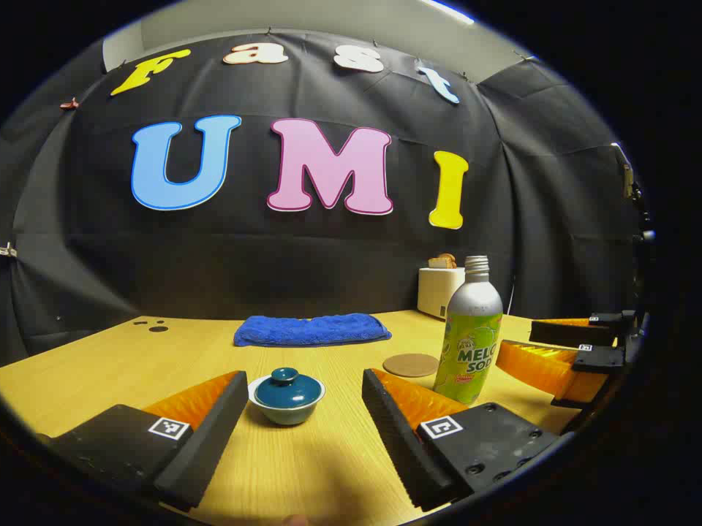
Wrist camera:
Which is closer to the camera if you compare the table near (129,366) and the folded blue towel near (311,329)? Reply in plain English.
It's the table.
Could you estimate how much farther the round brown coaster near (411,364) is from the camera than pixel (482,277)? Reply in plain English.
That's about 5.3 inches.
Determine whether pixel (134,361) or the dark teal lid near (286,386) is closer to the camera. Reply in plain English.
Looks like the dark teal lid near (286,386).
Compute the depth of pixel (335,432) in camera coordinates. Reply in plain English.
About 6.9 inches.
